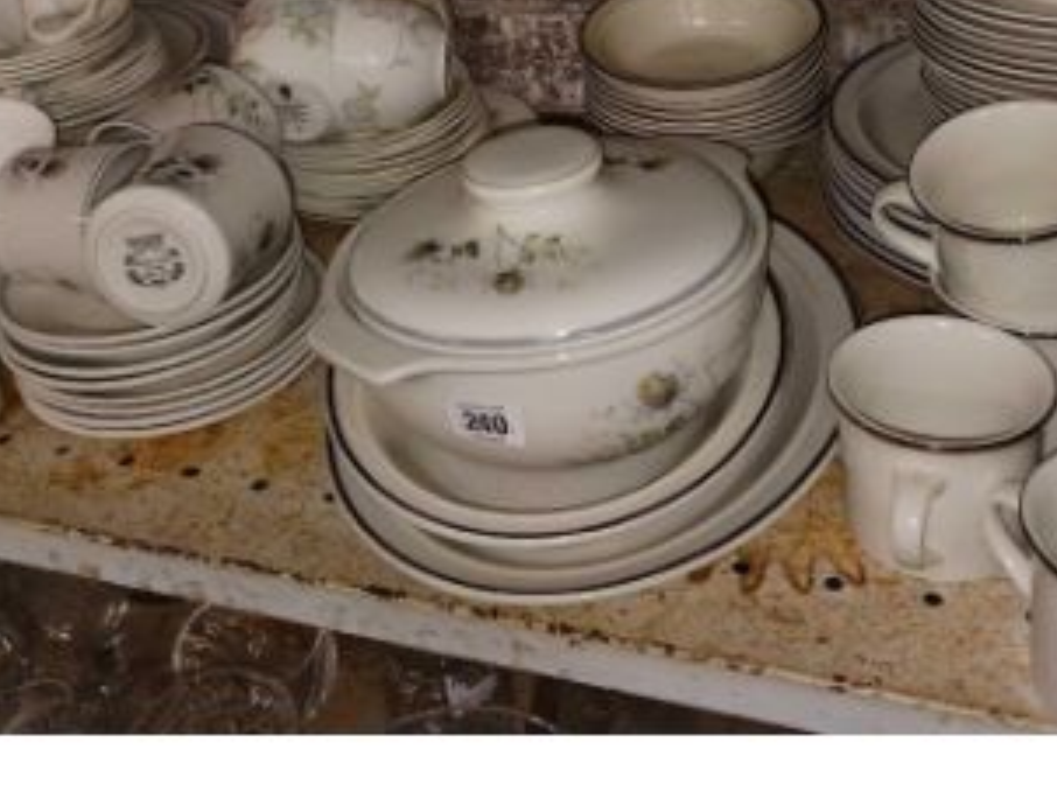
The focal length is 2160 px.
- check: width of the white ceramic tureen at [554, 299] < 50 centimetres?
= Yes.
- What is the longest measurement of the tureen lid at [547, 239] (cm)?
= 19.3
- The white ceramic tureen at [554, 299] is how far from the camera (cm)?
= 98.8
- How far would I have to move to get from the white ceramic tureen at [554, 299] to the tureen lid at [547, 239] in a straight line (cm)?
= 3.8
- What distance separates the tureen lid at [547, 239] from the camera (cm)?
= 101.6
